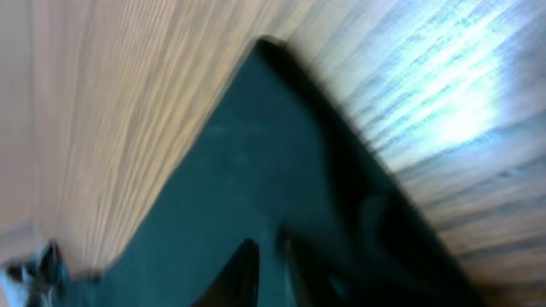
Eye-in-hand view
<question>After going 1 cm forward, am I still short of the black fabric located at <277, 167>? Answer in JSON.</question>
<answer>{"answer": true}</answer>
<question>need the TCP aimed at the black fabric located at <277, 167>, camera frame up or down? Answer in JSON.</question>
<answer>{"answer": "up"}</answer>
